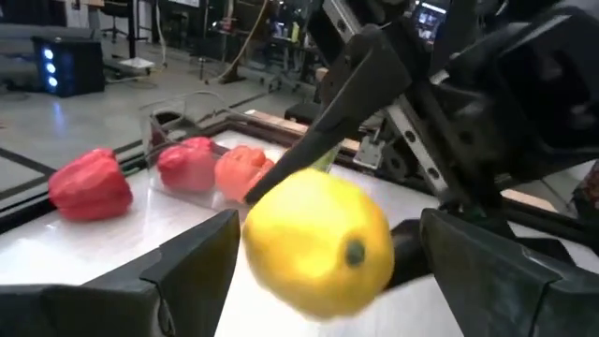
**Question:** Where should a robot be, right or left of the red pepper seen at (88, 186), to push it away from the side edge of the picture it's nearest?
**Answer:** left

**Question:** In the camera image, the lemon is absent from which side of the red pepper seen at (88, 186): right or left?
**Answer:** left

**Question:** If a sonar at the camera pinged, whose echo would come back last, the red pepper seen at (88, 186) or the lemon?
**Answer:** the red pepper

